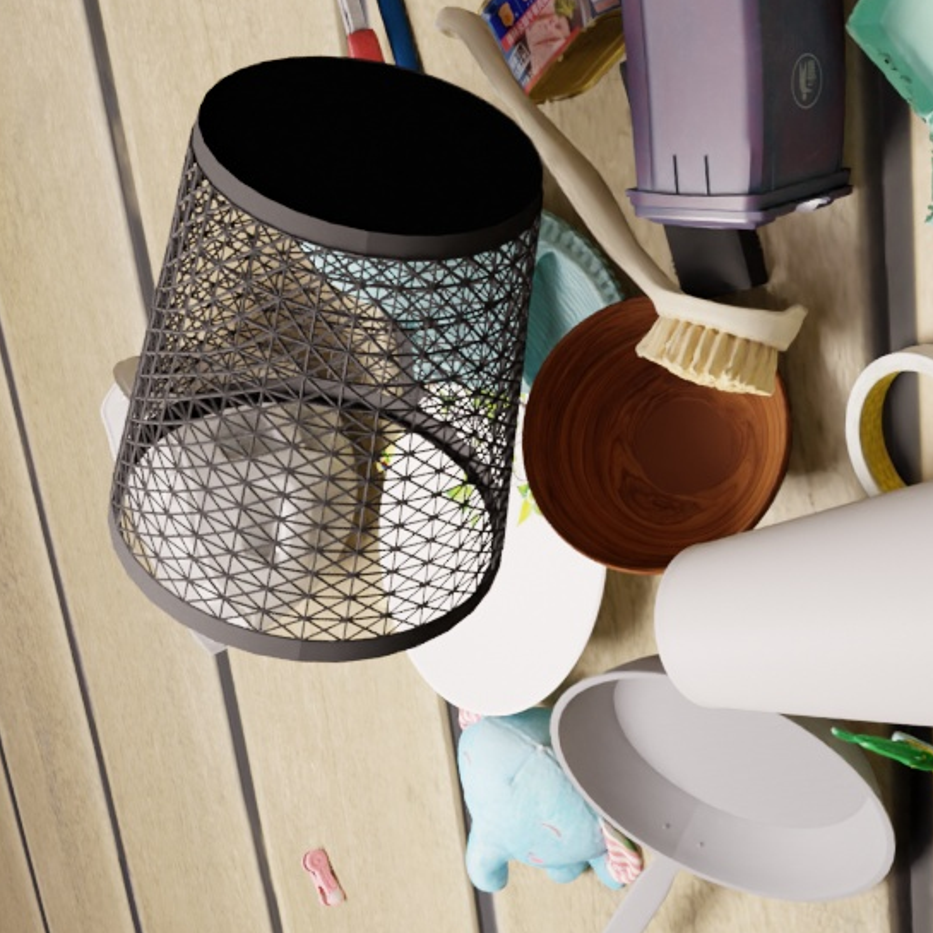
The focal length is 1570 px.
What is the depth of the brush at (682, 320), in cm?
79.7
